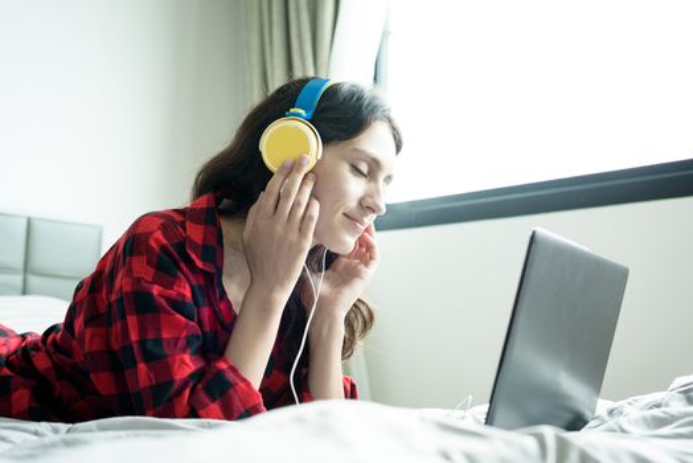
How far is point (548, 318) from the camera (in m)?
0.943
